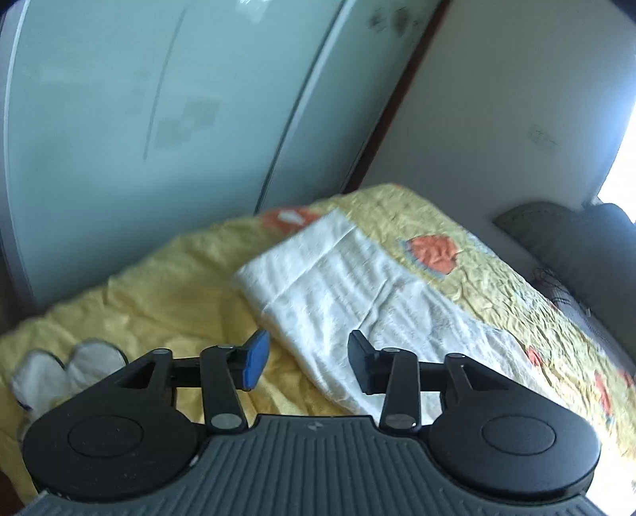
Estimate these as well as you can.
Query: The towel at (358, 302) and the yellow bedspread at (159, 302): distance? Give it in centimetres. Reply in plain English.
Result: Taking depth into account, the towel at (358, 302) and the yellow bedspread at (159, 302) are 17.8 cm apart.
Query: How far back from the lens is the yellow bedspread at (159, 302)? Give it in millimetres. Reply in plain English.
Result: The range from the camera to the yellow bedspread at (159, 302) is 203 mm.
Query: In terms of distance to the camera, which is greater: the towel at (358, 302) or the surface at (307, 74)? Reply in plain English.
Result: Of the towel at (358, 302) and the surface at (307, 74), the one sitting further away is the surface at (307, 74).
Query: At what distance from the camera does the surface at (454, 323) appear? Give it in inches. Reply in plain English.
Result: Seen from the camera, the surface at (454, 323) lies at a depth of 12.4 in.
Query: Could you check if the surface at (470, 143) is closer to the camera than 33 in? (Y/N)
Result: N
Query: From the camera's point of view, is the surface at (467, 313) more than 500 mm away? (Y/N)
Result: N
